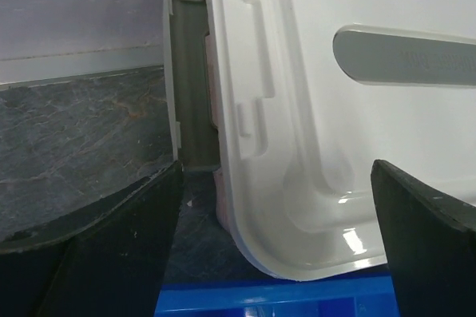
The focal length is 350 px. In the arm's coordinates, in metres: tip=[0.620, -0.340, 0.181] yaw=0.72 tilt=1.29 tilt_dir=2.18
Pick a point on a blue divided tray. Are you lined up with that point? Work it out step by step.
Blue divided tray: at (272, 300)
Spot straight below the gripper: (276, 170)
Offset right in the picture ≈ 0.026 m
Offset up in the picture ≈ -0.057 m
Picture right, in the arm's axes = (cos(yaw), sin(yaw)) = (cos(0.72), sin(0.72)) = (0.752, 0.659)
Picture up, in the arm's axes = (-sin(yaw), cos(yaw)) = (-0.659, 0.752)
Move = offset right · picture right + offset up · picture up = 0.026 · (0.752, 0.659) + (-0.057) · (-0.659, 0.752) = (0.057, -0.026) m
Goal = tip + move = (0.620, -0.340) + (0.057, -0.026) = (0.677, -0.366) m
Length of the move = √(0.057² + (-0.026)²) = 0.063 m
Lined up (within 0.02 m)? 0.063 ≥ 0.02, so no
